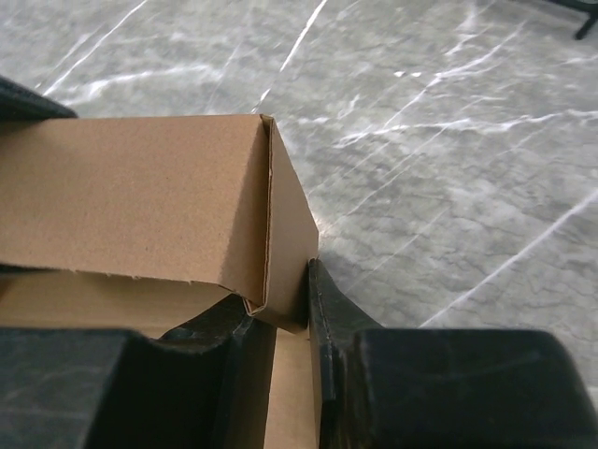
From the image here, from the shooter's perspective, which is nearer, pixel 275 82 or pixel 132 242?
pixel 132 242

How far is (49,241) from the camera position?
0.086 m

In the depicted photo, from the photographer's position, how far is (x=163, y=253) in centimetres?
8.0

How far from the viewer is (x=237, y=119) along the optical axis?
0.321ft

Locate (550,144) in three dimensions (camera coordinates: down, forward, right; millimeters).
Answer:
(-44, 205, 138)

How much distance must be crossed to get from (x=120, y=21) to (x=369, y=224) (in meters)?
0.232

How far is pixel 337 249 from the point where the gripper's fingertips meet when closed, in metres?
0.065

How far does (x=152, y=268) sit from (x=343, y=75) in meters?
0.192

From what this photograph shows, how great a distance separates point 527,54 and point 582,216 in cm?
10.1

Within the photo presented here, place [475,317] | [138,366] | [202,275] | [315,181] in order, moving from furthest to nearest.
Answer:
[315,181] → [475,317] → [202,275] → [138,366]

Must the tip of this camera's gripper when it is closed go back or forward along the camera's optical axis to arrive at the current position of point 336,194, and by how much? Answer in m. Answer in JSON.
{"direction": "forward", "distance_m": 0.067}

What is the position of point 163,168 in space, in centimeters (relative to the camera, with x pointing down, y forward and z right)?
(-1.4, 9.3, -3.6)

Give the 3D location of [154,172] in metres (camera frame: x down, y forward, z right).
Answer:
(-0.013, 0.093, -0.038)

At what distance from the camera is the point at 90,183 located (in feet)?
0.307

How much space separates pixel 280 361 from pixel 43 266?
134 mm

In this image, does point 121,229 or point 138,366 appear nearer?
point 138,366

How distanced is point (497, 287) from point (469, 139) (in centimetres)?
8.5

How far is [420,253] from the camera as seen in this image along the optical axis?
20.3cm

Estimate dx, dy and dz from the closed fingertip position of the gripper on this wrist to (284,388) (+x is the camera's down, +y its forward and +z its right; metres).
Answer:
(0.067, 0.039, -0.006)

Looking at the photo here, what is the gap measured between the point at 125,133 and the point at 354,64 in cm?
17.1

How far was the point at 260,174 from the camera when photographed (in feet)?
0.313

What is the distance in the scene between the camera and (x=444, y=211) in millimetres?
206

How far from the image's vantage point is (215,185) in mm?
88

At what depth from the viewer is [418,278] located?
20.1cm

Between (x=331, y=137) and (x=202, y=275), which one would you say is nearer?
(x=202, y=275)

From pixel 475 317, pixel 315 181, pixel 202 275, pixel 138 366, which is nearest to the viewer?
pixel 138 366

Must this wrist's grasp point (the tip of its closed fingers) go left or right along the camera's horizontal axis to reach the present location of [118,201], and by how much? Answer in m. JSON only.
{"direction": "left", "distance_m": 0.041}
